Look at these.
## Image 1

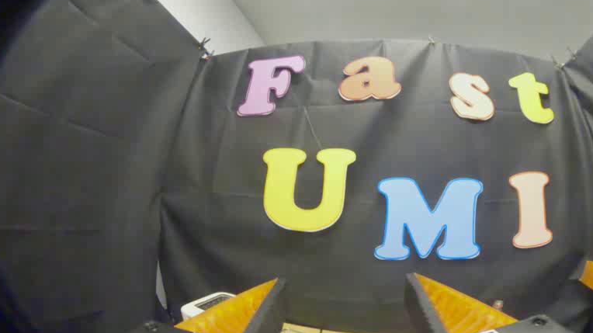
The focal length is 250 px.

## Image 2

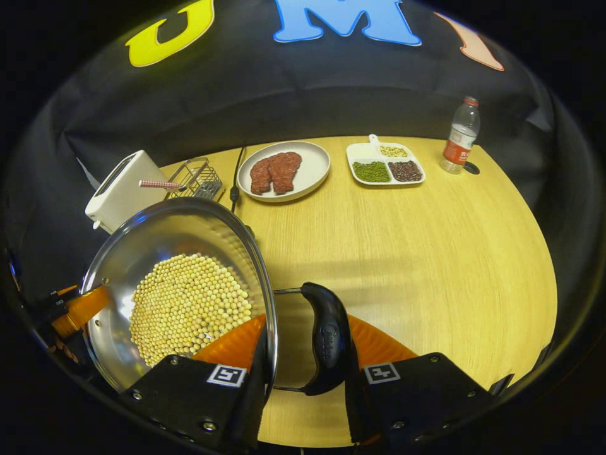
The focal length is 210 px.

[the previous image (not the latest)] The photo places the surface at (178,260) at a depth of ninety-eight centimetres.
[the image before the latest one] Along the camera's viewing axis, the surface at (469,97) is seventy-seven centimetres out.
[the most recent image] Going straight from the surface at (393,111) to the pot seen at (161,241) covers fifty-six centimetres.
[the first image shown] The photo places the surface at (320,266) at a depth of seventy-nine centimetres.
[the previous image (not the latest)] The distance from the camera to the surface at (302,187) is eighty-nine centimetres.
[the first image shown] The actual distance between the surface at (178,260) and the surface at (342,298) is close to seventy-four centimetres.
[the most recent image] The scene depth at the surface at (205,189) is thirty-eight centimetres.
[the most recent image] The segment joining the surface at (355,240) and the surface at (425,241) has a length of twelve centimetres.
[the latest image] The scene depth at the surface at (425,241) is twenty-eight centimetres.
